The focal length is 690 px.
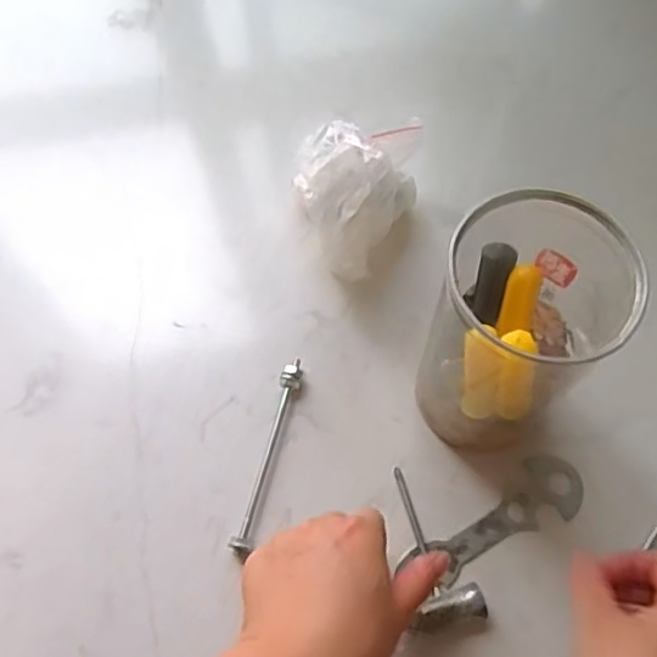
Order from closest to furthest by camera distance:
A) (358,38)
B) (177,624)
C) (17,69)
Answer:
(177,624)
(17,69)
(358,38)

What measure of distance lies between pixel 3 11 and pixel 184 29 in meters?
0.28

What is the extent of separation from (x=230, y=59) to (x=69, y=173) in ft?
1.55

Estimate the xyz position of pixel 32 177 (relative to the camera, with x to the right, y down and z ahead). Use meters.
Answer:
(-0.501, -0.256, 1.174)

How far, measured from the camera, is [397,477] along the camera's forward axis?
17.38 inches

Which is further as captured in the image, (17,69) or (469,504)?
(17,69)

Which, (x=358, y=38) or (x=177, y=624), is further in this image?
(x=358, y=38)

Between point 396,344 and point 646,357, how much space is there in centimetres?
18.4

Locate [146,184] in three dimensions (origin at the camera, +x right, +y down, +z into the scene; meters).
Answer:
(-0.336, -0.266, 1.284)

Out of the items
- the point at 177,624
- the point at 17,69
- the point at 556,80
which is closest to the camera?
the point at 177,624

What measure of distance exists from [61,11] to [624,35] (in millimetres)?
873

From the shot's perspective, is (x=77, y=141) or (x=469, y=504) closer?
(x=469, y=504)

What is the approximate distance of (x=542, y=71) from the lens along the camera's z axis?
1.872ft

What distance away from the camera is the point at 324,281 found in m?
0.50

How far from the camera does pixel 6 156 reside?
1.14 meters

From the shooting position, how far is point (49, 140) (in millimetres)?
1167

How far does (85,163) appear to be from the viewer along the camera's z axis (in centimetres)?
121.6

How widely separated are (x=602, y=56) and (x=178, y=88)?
0.83 meters

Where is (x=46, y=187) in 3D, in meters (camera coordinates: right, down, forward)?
(-0.484, -0.241, 1.194)

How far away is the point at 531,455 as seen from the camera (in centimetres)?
44.7

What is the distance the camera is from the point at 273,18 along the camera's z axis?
4.835 feet

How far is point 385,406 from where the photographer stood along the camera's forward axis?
0.46 metres

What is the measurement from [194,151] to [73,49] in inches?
10.30
